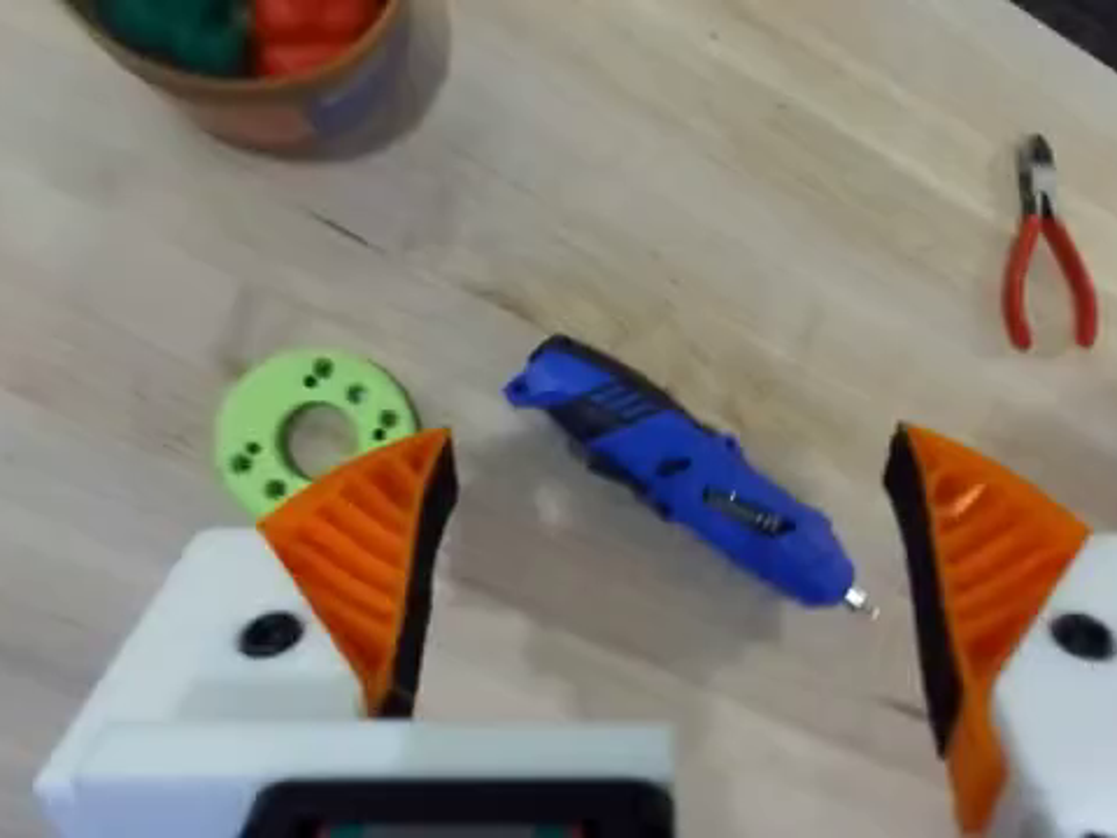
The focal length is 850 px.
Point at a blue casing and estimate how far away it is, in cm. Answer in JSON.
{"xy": [664, 455], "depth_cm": 42.1}
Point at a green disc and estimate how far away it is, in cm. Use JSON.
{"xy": [303, 380], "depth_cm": 40.2}
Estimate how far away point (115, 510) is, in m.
0.401
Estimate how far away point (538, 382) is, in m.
0.412
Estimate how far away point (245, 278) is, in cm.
41.8
